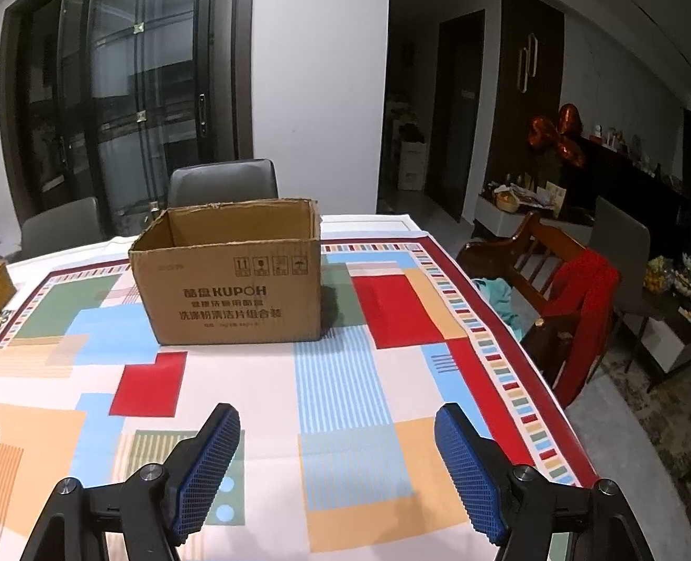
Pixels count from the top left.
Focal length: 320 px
Along the camera's viewing axis, pixel (x=95, y=338) is 398 millimetres out.
Relative to the camera, pixel (x=445, y=497) sits at a depth of 243 millimetres.
The straight-line distance between pixel (x=95, y=338) and pixel (x=156, y=495) is 491 millimetres.
The segment joining pixel (x=329, y=92) and pixel (x=304, y=443) has a length of 1407 millimetres.
Looking through the camera, pixel (x=111, y=156) is about 1299 millimetres away.
The distance separating pixel (x=308, y=506) and pixel (x=111, y=156) is roughly 1840 millimetres.
Pixel (x=329, y=92) sits 1271 millimetres from the camera.
Pixel (x=156, y=495) is at a depth of 57 millimetres.
